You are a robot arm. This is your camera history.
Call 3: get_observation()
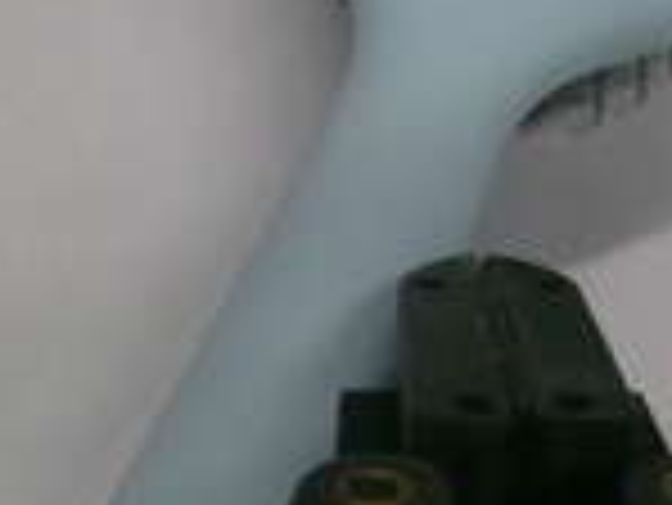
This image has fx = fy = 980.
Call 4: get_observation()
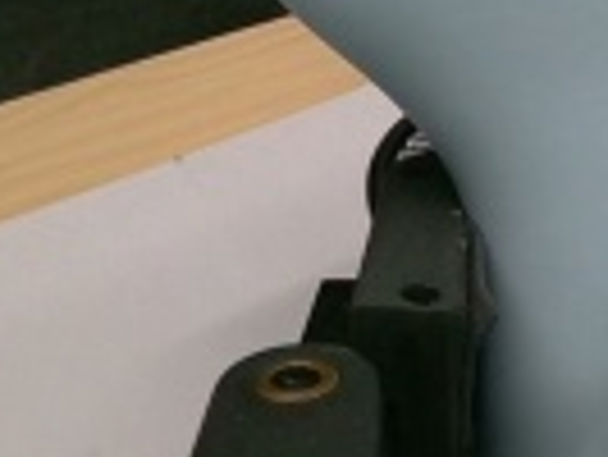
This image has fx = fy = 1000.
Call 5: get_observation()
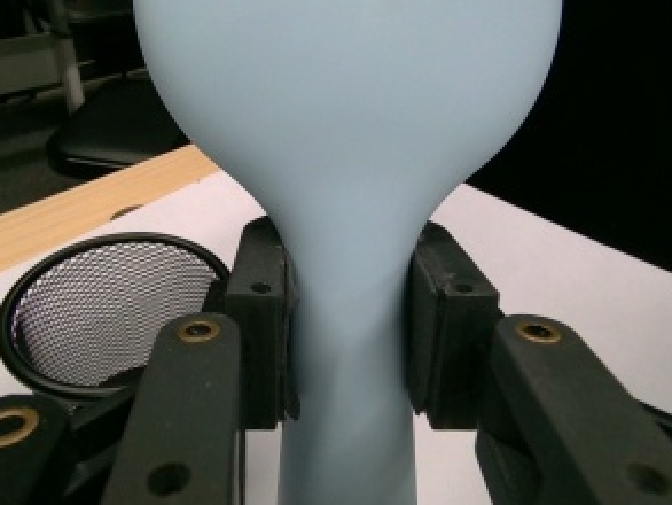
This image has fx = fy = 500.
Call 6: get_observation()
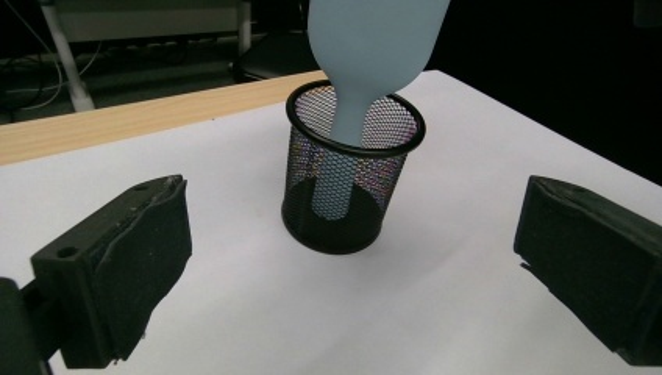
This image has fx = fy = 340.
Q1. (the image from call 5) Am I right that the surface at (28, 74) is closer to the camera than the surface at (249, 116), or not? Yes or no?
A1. no

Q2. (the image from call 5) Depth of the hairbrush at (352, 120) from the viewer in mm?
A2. 70

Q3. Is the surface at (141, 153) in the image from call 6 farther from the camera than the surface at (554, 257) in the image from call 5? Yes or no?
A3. no

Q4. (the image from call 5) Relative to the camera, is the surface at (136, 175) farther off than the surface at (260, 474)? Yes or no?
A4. yes

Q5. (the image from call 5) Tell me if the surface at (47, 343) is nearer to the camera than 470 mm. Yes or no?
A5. yes

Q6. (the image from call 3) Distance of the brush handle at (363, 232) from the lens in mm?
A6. 97

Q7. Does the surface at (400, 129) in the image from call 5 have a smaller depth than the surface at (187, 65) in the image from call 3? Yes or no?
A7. yes

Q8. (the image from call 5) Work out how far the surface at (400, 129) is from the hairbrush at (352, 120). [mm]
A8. 7

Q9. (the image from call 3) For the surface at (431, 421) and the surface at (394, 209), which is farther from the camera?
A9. surface at (394, 209)

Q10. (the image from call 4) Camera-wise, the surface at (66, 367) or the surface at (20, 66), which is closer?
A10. surface at (66, 367)

